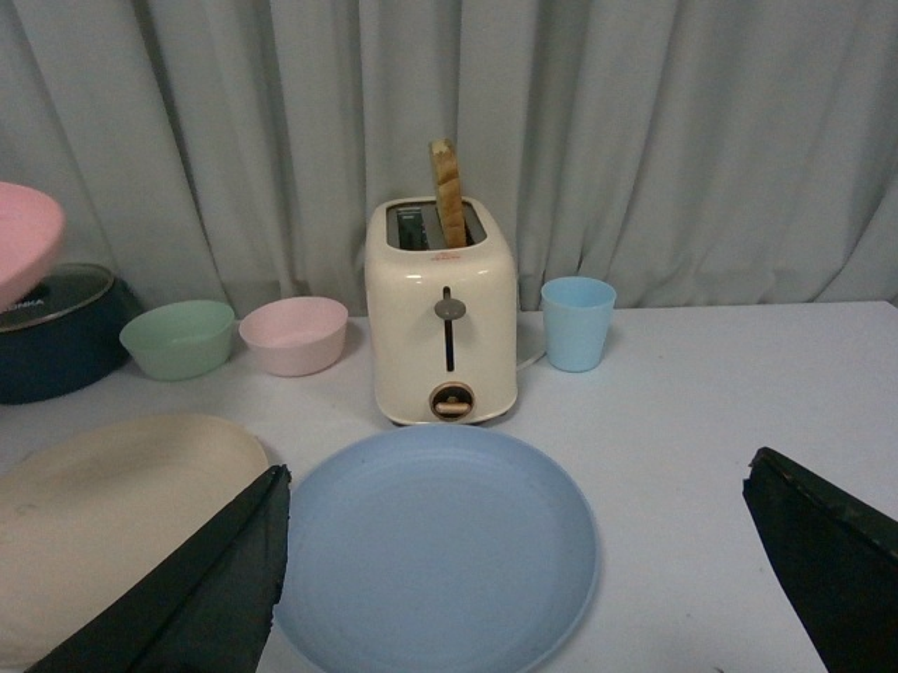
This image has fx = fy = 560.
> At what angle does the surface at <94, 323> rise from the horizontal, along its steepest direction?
90°
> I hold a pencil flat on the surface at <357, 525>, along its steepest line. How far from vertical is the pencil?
87°
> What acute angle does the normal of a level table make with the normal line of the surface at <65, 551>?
1°
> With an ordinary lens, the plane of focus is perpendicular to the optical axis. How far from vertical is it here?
29°
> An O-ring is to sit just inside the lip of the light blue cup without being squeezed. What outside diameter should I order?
2.9 in
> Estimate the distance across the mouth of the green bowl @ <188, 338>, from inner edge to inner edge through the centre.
4.2 in
